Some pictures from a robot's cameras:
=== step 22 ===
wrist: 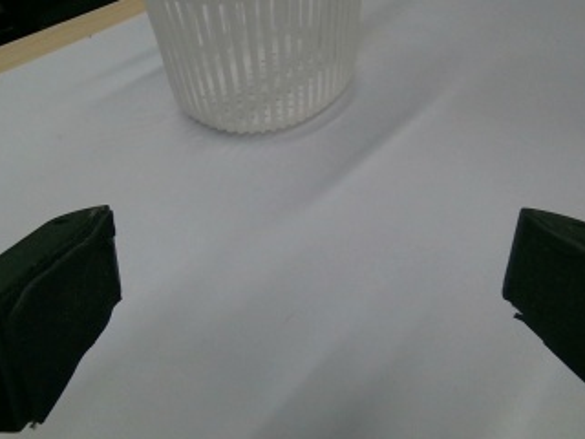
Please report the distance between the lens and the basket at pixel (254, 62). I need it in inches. 7.7 in.
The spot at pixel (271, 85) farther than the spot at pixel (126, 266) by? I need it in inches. 1.1 in.
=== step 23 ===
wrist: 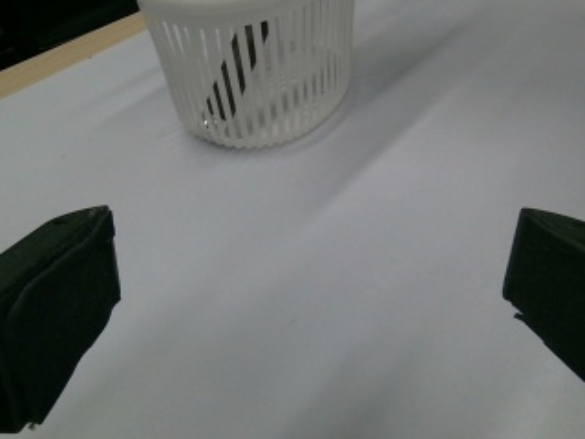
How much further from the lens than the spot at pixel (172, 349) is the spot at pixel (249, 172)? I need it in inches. 2.7 in.
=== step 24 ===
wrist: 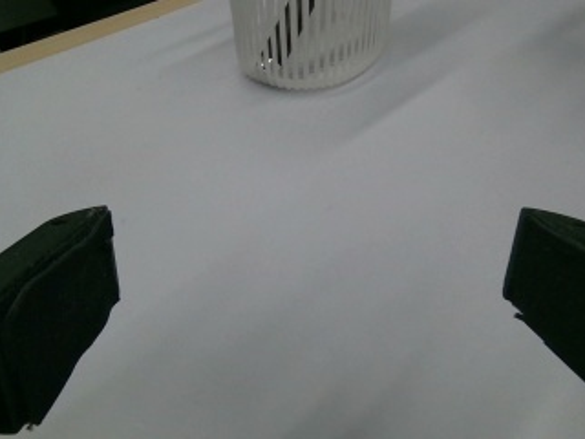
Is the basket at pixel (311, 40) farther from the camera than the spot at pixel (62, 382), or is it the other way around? The basket at pixel (311, 40).
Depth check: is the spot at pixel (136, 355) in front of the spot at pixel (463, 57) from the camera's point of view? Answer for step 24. Yes.
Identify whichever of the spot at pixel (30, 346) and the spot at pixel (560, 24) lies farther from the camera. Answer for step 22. The spot at pixel (560, 24).
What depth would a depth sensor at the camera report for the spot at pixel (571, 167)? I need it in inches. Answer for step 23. 8.8 in.
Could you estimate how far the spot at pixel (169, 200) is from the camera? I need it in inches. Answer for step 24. 8.6 in.
